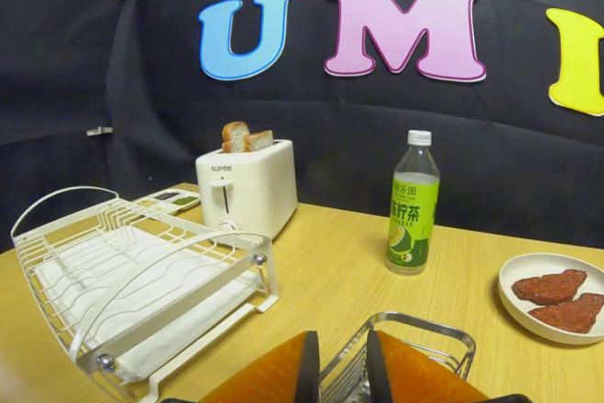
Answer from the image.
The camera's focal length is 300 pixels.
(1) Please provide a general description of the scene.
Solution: A light wooden table holds a white wire rack, a white toaster with bread in it, a bottle with a green label, a metal wire basket and a bowl containing two reddish-brown pieces. Behind the table hangs a dark cloth decorated with large colourful letters. The orange and black fingers of a gripper are visible at the bottom.
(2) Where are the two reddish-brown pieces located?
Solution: In the white bowl on the right.
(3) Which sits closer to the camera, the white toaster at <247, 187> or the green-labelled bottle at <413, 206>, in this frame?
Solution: green-labelled bottle
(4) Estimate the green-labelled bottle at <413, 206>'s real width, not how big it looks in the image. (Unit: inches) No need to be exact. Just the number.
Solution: 2
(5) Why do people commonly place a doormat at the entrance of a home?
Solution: People place a doormat there so that dirt and moisture can be wiped from shoes before entering.
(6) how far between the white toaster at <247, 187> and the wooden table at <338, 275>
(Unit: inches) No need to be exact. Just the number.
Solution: 7
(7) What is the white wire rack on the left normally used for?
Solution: It is normally used for holding washed dishes while they drain and dry.
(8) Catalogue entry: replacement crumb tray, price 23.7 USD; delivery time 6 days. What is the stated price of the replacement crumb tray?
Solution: 23.7 USD
